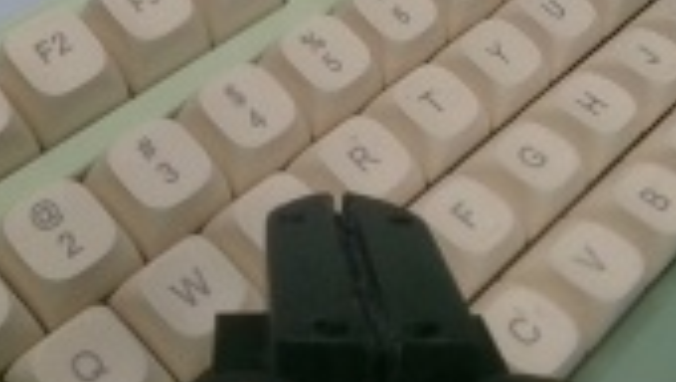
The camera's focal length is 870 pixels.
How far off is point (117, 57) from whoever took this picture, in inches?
5.8 inches
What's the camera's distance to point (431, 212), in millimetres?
143 millimetres
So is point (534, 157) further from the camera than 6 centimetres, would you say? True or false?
True
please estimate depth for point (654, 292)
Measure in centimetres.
14.7 centimetres
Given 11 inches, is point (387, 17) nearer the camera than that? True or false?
True
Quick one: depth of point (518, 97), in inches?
6.4 inches
